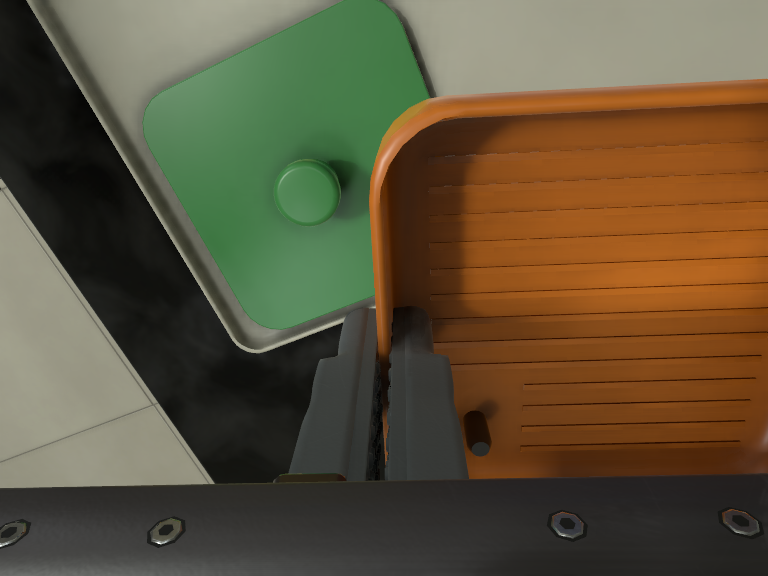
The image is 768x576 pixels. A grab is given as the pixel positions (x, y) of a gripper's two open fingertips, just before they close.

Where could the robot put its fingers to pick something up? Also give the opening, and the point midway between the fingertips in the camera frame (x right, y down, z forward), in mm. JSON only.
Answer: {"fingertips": [[267, 151], [357, 217]], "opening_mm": 52, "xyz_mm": [-34, -49, 258]}

